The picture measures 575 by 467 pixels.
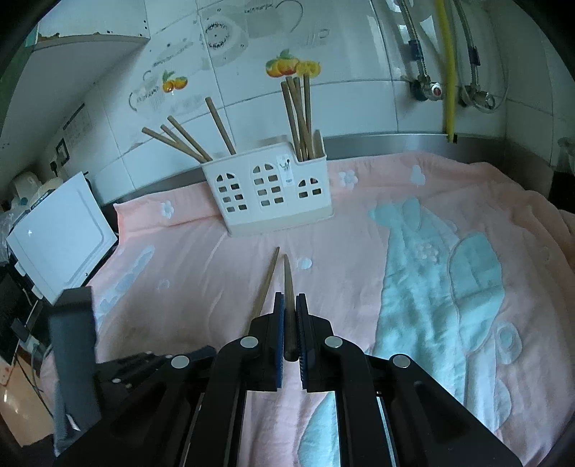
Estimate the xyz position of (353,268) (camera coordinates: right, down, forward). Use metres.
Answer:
(0.085, 0.030, 0.272)

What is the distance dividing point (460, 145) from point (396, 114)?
159mm

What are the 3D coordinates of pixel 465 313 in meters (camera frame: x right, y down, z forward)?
(0.186, 0.071, 0.166)

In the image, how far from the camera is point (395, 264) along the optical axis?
25.8 cm

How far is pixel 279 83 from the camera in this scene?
0.335m

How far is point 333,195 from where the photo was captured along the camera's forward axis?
0.424m

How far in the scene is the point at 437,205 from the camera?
0.333 m

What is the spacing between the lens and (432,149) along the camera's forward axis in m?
0.345

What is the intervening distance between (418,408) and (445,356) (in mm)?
154

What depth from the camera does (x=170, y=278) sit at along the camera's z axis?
33.5 cm

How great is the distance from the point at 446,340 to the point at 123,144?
2.389ft

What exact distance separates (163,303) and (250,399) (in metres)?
0.205

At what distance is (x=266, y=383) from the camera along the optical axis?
6.4 cm

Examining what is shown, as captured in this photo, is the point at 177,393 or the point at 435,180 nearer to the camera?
the point at 177,393

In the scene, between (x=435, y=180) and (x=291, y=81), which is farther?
(x=435, y=180)

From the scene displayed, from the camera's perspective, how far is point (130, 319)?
0.898 feet

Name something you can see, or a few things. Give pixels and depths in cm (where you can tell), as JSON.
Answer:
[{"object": "white board", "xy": [60, 234]}, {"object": "towel", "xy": [359, 259], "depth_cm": 28.3}, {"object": "raised chopstick", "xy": [288, 287]}, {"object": "holder", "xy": [270, 194], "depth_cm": 34.3}]

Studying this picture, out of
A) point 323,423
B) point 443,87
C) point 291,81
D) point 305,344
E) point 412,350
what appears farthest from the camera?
point 443,87
